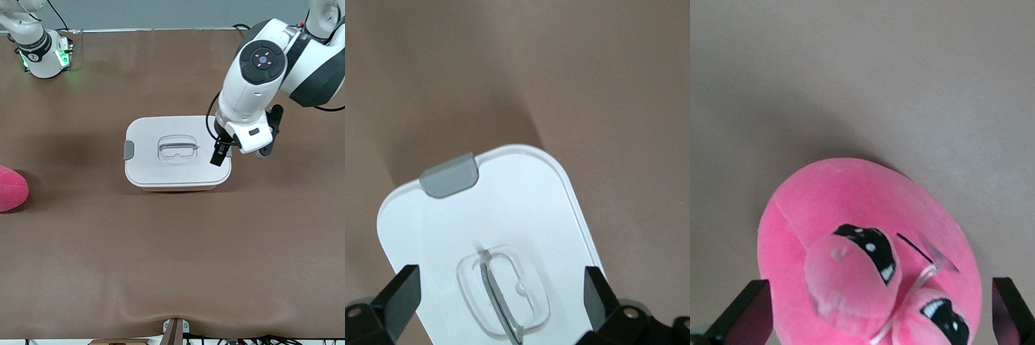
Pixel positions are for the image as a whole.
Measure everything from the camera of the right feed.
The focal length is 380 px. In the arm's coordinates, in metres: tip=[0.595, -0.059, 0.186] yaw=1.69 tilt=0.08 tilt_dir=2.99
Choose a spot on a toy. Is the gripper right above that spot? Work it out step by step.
Toy: pixel (876, 255)
Spot straight below the gripper: (883, 271)
Gap right in the picture ≈ -0.004 m
Gap up in the picture ≈ 0.007 m
Picture right, in the arm's axes = (cos(yaw), sin(yaw)) = (cos(1.69), sin(1.69)) = (-0.119, 0.993)
Picture up, in the arm's axes = (-sin(yaw), cos(yaw)) = (-0.993, -0.119)
Move = gap right · picture right + gap up · picture up = -0.004 · (-0.119, 0.993) + 0.007 · (-0.993, -0.119) = (-0.006, -0.005) m
New position = tip + move = (0.595, -0.059) + (-0.006, -0.005) = (0.589, -0.064) m
Distance to move = √((-0.006)² + (-0.005)²) = 0.008 m
Lined up (within 0.02 m)? 0.008 < 0.02, so yes
